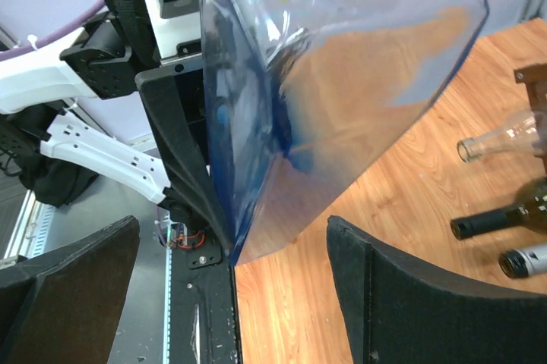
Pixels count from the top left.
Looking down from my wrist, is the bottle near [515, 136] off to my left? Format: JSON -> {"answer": false}
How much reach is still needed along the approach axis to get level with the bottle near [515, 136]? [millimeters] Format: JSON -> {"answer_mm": 211}
